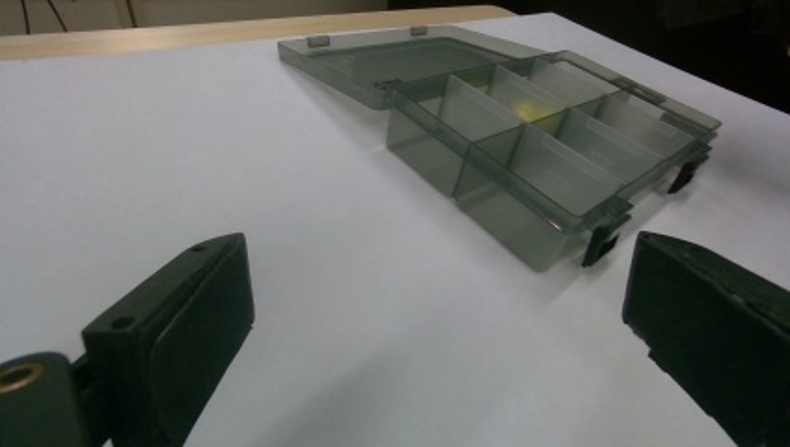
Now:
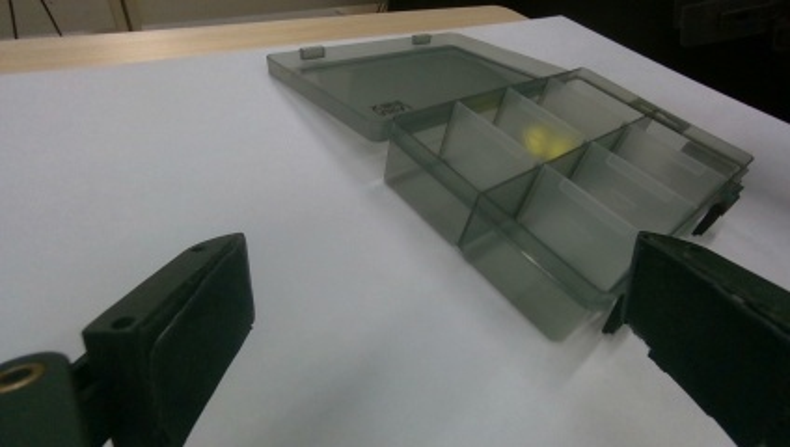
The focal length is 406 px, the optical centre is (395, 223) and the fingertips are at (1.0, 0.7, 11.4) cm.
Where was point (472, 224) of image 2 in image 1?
[465, 172]
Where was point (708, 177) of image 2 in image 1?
[680, 139]
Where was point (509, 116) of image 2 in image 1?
[499, 91]
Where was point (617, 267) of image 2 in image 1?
[592, 200]
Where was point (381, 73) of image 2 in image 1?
[382, 59]
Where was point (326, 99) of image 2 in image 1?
[333, 76]
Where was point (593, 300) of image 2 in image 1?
[569, 225]
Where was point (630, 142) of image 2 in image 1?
[611, 111]
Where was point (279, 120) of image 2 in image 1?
[290, 97]
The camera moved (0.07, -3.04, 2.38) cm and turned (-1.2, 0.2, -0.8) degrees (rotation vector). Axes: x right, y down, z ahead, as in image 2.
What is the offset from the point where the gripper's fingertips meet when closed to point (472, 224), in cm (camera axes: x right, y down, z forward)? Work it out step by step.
In image 1: (465, 172)
Lens distortion: small
Corrected for the turn = (465, 172) rotated by (1.2, -0.2, 0.8) degrees = (465, 164)
Disparity in y = 164 - 224 = -60 px
Pixels from centre = 164 - 223 = -59 px
Depth = (focal length × move down - pixels from centre × move ahead) / disparity = (406 × (-3.04) - (-59) × 2.38) / (-60) = (-1234.24 - (-140.42)) / (-60) = -1093.82 / (-60) = 18.2 cm
Right of the camera = (x - centre x) × depth / focal length = (472 - 395) × 18.2 / 406 = 3.5 cm
Down from the camera = (y - centre y) × depth / focal length = (224 - 223) × 18.2 / 406 = 0.0 cm
Offset = (right, down, depth) - fingertips = (3.5, 0.0, 18.2) - (1.0, 0.7, 11.4) = (2.5, -0.7, 6.8) cm
Would closing now pinch that exact spot? no
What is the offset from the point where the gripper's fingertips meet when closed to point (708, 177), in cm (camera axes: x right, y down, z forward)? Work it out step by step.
In image 1: (680, 139)
Lens distortion: small
Corrected for the turn = (680, 139) rotated by (1.2, -0.2, 0.8) degrees = (680, 134)
Disparity in y = 134 - 177 = -43 px
Pixels from centre = 134 - 223 = -89 px
Depth = (focal length × move down - pixels from centre × move ahead) / disparity = (406 × (-3.04) - (-89) × 2.38) / (-43) = (-1234.24 - (-211.82)) / (-43) = -1022.42 / (-43) = 23.8 cm
Right of the camera ≈ 18.7 cm
Down from the camera ≈ -2.7 cm
Offset = (right, down, depth) - fingertips = (18.7, -2.7, 23.8) - (1.0, 0.7, 11.4) = (17.7, -3.4, 12.4) cm
Would closing now pinch that exact spot? no
